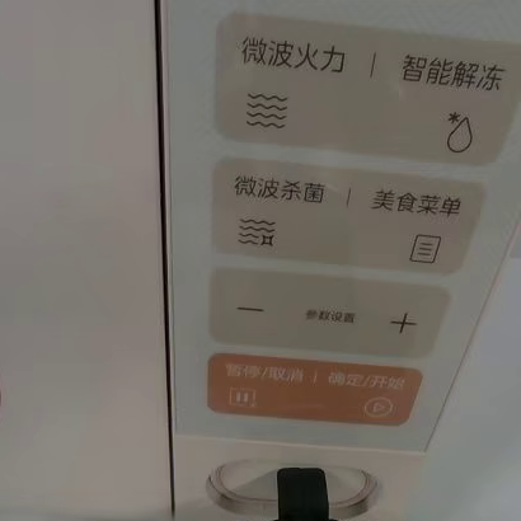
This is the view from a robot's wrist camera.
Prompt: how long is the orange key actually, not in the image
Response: ~0.058 m

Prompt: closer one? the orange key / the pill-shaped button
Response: the orange key

